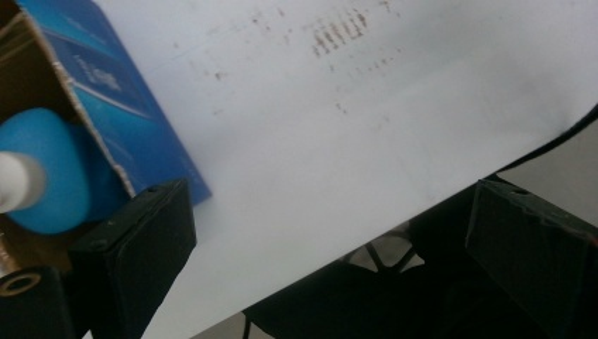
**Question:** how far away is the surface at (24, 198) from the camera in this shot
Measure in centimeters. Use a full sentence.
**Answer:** The z-distance from the camera to the surface at (24, 198) is 16.5 centimeters.

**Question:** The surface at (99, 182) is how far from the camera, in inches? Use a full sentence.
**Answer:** The camera sees the surface at (99, 182) at a depth of 8.1 inches.

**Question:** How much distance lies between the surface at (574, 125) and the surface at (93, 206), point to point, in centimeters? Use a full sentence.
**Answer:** The straight-line distance between the surface at (574, 125) and the surface at (93, 206) is 49.2 centimeters.

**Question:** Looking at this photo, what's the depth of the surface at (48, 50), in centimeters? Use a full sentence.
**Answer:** The range from the camera to the surface at (48, 50) is 18.8 centimeters.

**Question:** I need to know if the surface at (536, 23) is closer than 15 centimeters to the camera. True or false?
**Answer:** False

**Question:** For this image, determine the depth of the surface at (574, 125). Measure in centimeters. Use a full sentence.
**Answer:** The z-distance from the camera to the surface at (574, 125) is 35.7 centimeters.

